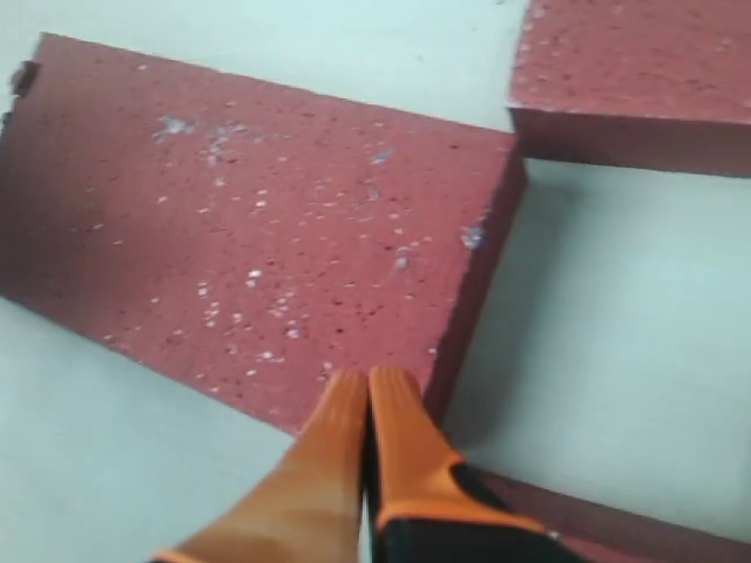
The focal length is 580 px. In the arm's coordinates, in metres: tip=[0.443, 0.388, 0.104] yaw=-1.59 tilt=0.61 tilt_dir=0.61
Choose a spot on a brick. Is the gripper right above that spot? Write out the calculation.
Brick: at (251, 235)
Spot straight below the gripper: (478, 374)
Gap right in the picture ≈ -0.080 m
Gap up in the picture ≈ 0.052 m
Picture right, in the arm's axes = (cos(yaw), sin(yaw)) = (cos(-1.59), sin(-1.59)) = (-0.019, -1.000)
Picture up, in the arm's axes = (-sin(yaw), cos(yaw)) = (1.000, -0.019)
Move = gap right × picture right + gap up × picture up = -0.080 × (-0.019, -1.000) + 0.052 × (1.000, -0.019) = (0.054, 0.079) m
New position = tip + move = (0.443, 0.388) + (0.054, 0.079) = (0.497, 0.467) m
Length of the move = √(0.054² + 0.079²) = 0.096 m
Lined up (within 0.02 m)? 0.096 ≥ 0.02, so no
